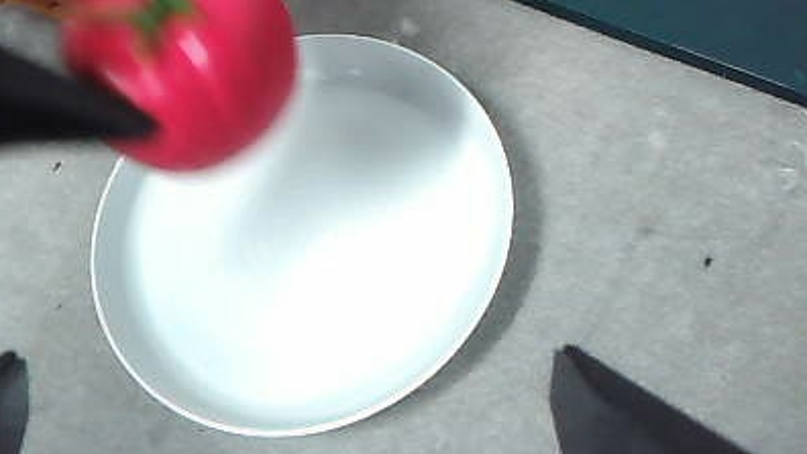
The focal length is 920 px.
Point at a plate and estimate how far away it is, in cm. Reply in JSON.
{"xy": [314, 263], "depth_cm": 38.9}
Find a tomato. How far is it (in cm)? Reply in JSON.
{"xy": [192, 60], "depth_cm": 26.0}
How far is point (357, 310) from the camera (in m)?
0.373
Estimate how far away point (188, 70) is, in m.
0.260
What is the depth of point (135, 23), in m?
0.264
